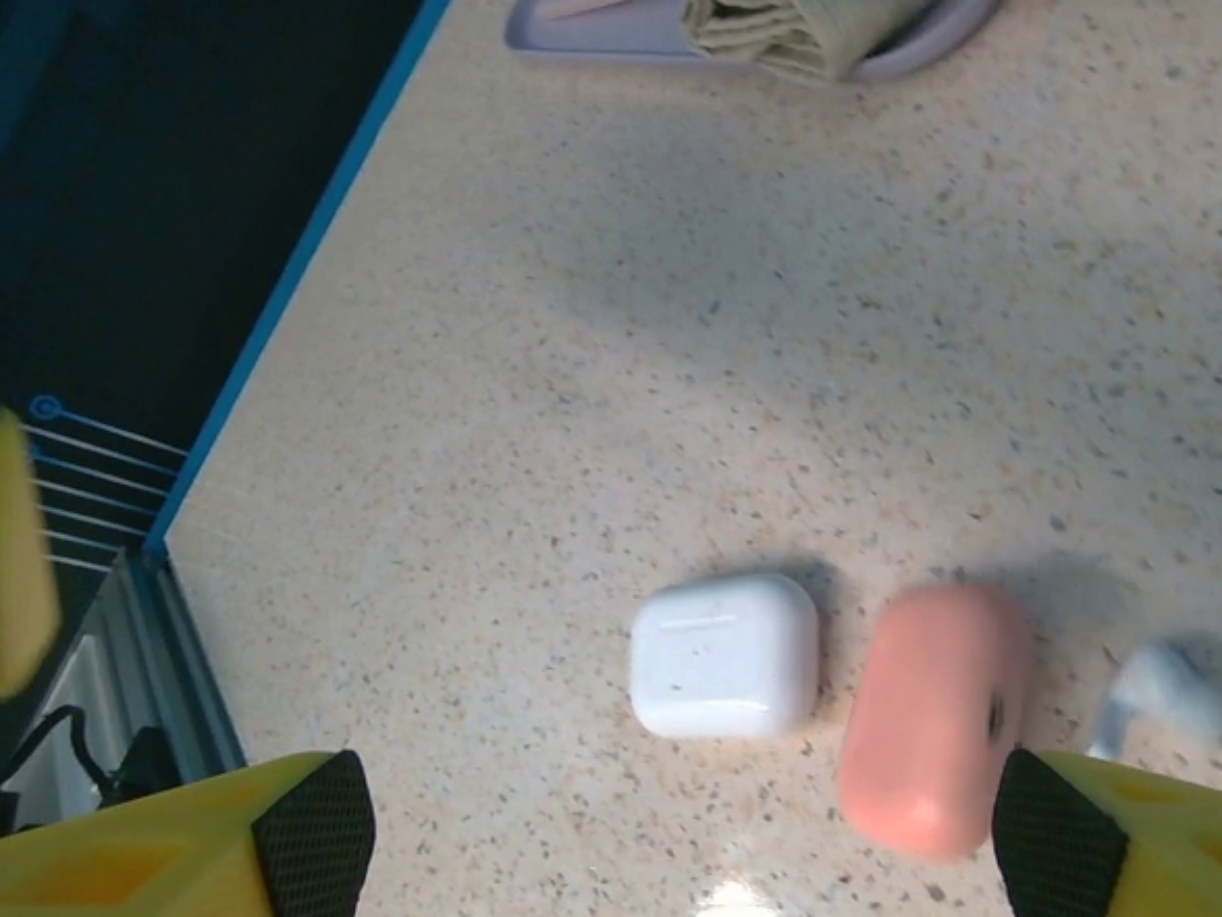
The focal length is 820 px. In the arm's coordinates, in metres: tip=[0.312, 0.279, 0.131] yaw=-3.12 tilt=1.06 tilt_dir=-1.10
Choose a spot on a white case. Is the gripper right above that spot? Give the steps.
White case: pixel (726, 653)
Spot straight below the gripper: (976, 827)
Error right in the image ≈ -0.061 m
Error up in the image ≈ 0.046 m
Image right, in the arm's axes = (cos(yaw), sin(yaw)) = (cos(-3.12), sin(-3.12)) = (-1.000, -0.022)
Image up, in the arm's axes = (-sin(yaw), cos(yaw)) = (0.022, -1.000)
Move = error right × image right + error up × image up = -0.061 × (-1.000, -0.022) + 0.046 × (0.022, -1.000) = (0.062, -0.045) m
New position = tip + move = (0.312, 0.279) + (0.062, -0.045) = (0.374, 0.234) m
Length of the move = √(0.062² + (-0.045)²) = 0.077 m
Lined up (within 0.02 m)? 0.077 ≥ 0.02, so no
